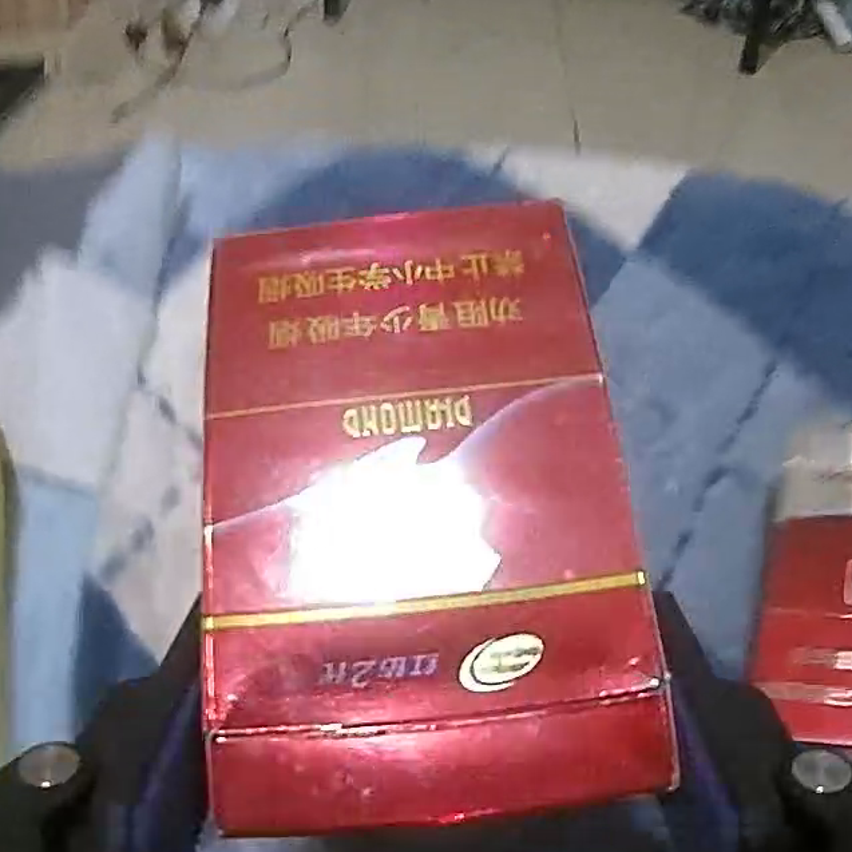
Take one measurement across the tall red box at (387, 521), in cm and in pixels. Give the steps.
Actual span ≈ 5.5 cm
Endpoints: (204, 539), (627, 499)
Span in the image = √((627 - 204)² + (539 - 499)²) = 425 px
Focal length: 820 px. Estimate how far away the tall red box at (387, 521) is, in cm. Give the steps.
Distance = focal length · actual span / span in the image = 820 · 5.5 / 425 = 10.6 cm
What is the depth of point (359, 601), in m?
0.099
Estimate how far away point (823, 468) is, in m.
0.201
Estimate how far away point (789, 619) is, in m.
0.178
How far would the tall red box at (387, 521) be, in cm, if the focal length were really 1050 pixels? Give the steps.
Distance = focal length · actual span / span in the image = 1050 · 5.5 / 425 = 13.6 cm
